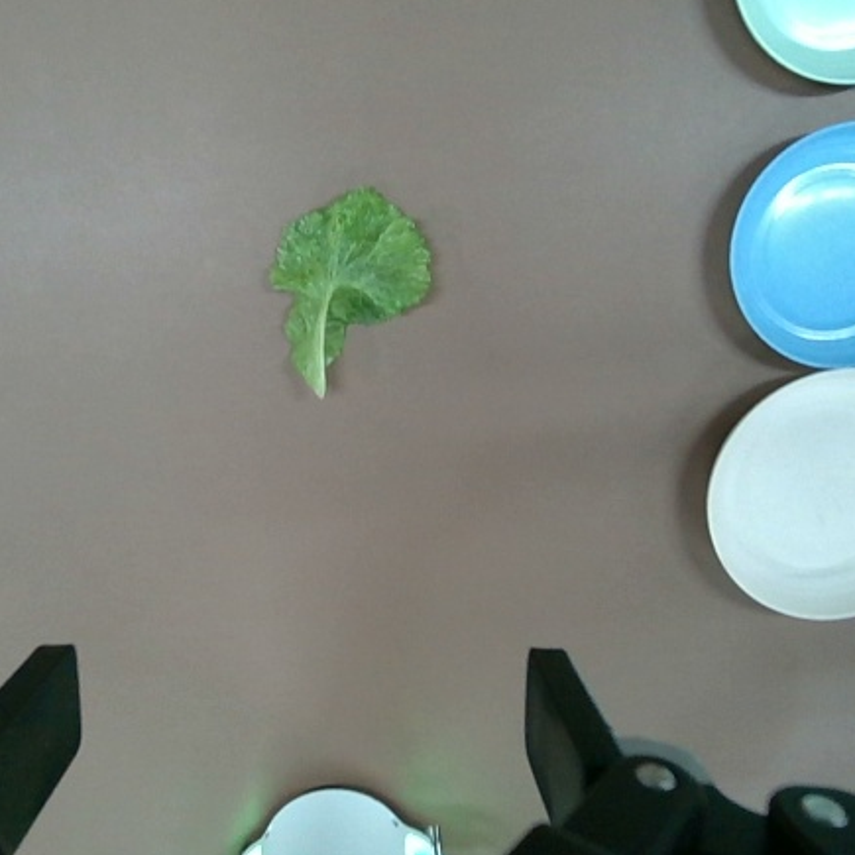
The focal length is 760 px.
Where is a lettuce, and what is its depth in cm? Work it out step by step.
Pixel: (354, 258)
Opposite edges: (286, 331), (404, 215)
Span in the image = √((404 - 286)² + (331 - 215)²) = 165 px
True span ≈ 13.8 cm
Depth = focal length · true span / span in the image = 760 · 13.8 / 165 = 63.6 cm
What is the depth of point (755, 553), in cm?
67.5
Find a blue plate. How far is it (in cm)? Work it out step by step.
Pixel: (852, 232)
Opposite edges: (851, 122), (851, 366)
Span in the image = 366 - 122 = 244 px
True span ≈ 19.6 cm
Depth = focal length · true span / span in the image = 760 · 19.6 / 244 = 61.0 cm
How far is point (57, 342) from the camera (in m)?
0.659
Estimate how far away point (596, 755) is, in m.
0.114
